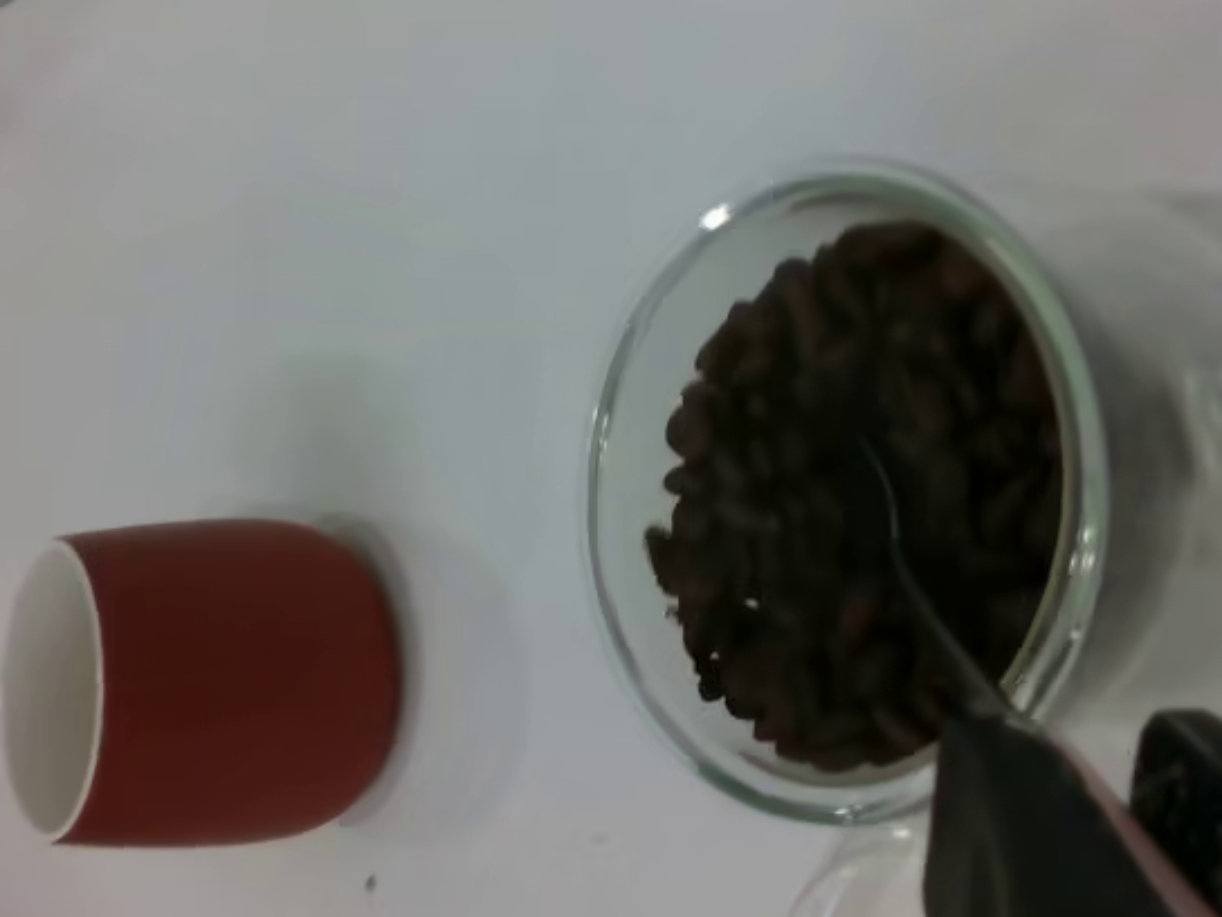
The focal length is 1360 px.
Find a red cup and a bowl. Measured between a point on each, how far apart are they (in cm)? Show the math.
Red cup: at (203, 668), depth ≈ 34.4 cm
Bowl: at (746, 234), depth ≈ 19.3 cm
Difference across the image ≈ 14.3 cm
Depth difference = 34.4 - 19.3 = 15.1 cm
Total distance = sqrt(difference across the image^2 + depth difference^2) = sqrt(14.3^2 + 15.1^2) = 20.8 cm
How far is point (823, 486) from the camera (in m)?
0.19
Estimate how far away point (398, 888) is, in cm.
38.6
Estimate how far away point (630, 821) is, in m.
0.32
